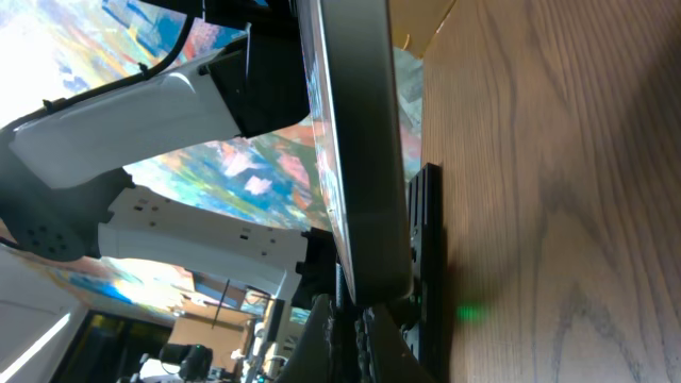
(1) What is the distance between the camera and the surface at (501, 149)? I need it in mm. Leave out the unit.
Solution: 374
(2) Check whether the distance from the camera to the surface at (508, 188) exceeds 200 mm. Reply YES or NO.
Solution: YES
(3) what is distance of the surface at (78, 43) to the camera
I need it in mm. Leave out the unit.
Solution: 879
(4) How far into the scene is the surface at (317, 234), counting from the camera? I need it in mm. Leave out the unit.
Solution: 373
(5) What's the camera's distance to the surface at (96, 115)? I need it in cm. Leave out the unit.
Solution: 24.4
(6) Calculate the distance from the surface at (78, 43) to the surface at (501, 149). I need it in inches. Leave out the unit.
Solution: 40.9
